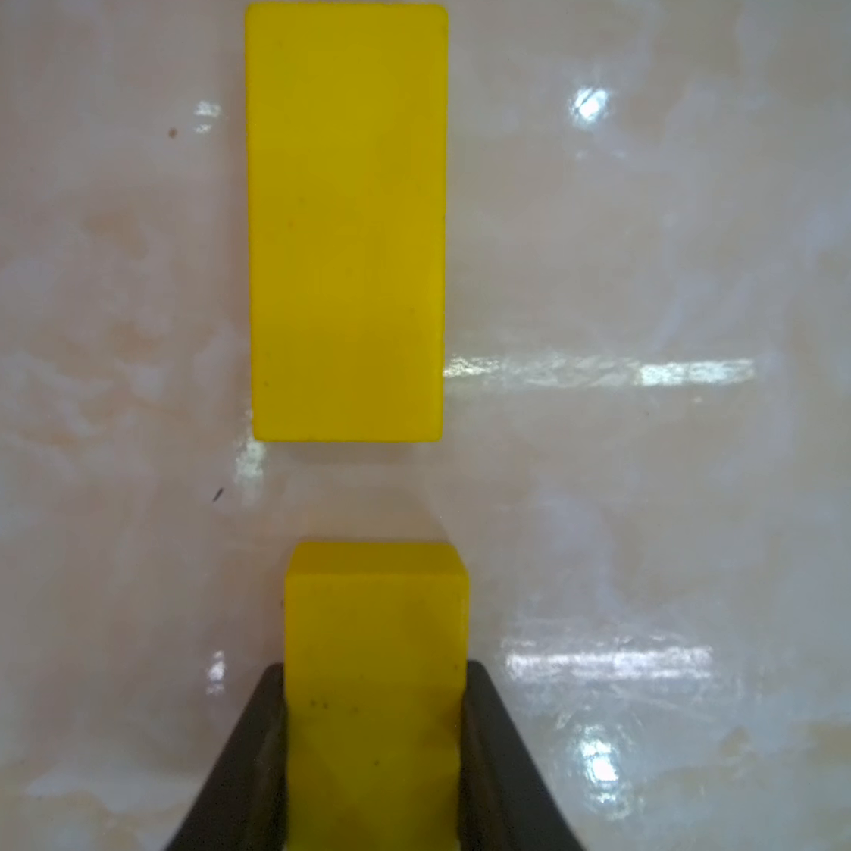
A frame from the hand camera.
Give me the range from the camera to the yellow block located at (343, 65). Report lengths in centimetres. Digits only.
7.3
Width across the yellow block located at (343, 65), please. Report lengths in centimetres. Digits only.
2.9
